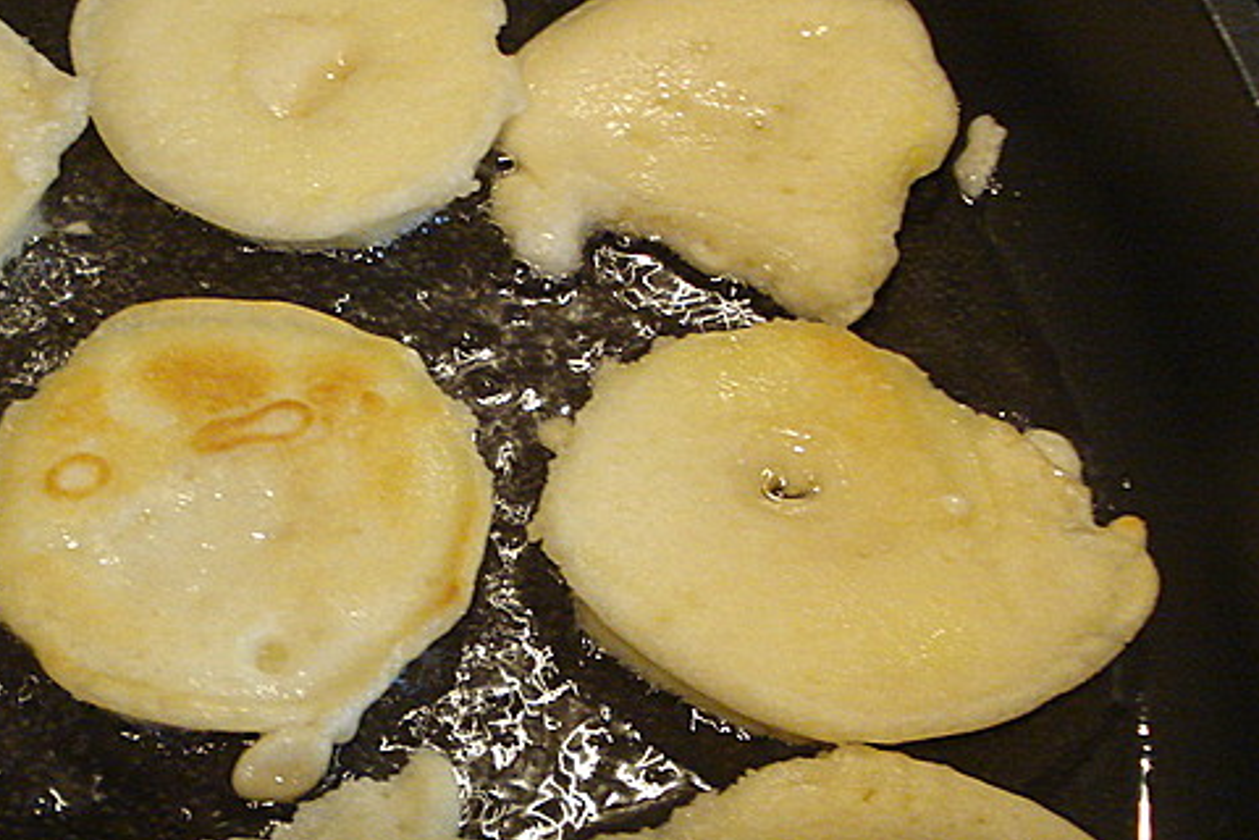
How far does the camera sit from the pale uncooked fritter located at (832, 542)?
408mm
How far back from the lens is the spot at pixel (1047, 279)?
441mm
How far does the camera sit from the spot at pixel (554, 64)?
449mm
